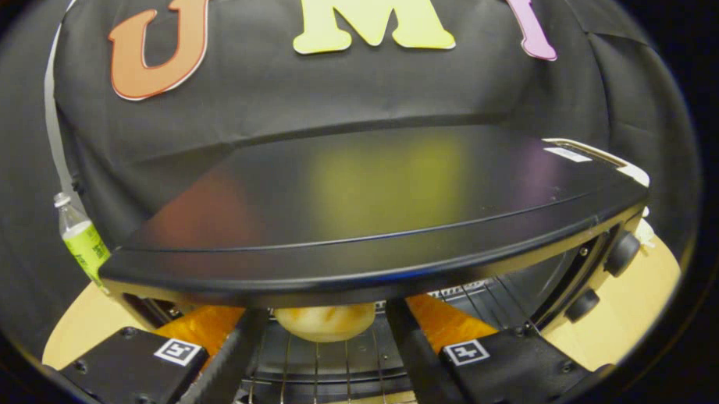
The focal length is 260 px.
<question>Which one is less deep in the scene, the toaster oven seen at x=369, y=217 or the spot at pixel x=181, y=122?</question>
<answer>Going with the toaster oven seen at x=369, y=217.</answer>
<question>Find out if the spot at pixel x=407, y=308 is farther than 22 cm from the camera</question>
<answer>no</answer>
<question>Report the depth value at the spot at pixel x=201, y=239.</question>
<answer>Around 8.6 cm.</answer>
